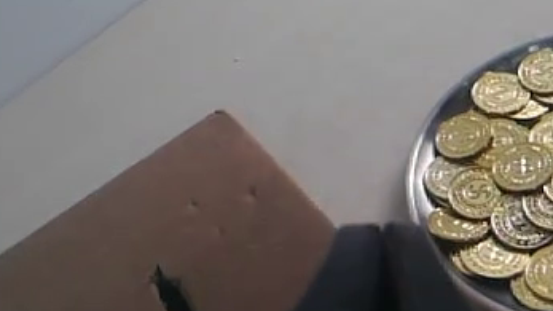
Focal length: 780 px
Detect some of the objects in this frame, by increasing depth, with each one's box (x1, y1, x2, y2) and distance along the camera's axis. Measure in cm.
gold coin: [459, 239, 529, 279]; 39.2 cm
gold coin: [449, 167, 502, 220]; 42.4 cm
gold coin: [435, 112, 491, 159]; 45.5 cm
gold coin: [470, 72, 531, 115]; 47.2 cm

